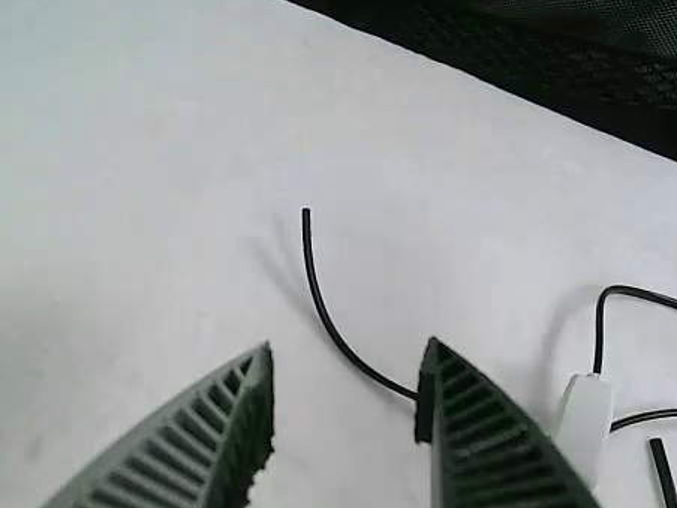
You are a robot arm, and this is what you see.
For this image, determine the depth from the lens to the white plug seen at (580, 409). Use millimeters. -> 286 mm
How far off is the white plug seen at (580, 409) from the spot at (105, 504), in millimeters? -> 239 mm
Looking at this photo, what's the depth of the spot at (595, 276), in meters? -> 0.377 m
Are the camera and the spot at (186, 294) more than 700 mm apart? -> no
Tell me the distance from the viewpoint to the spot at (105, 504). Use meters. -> 0.087 m
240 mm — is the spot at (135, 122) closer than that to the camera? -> no
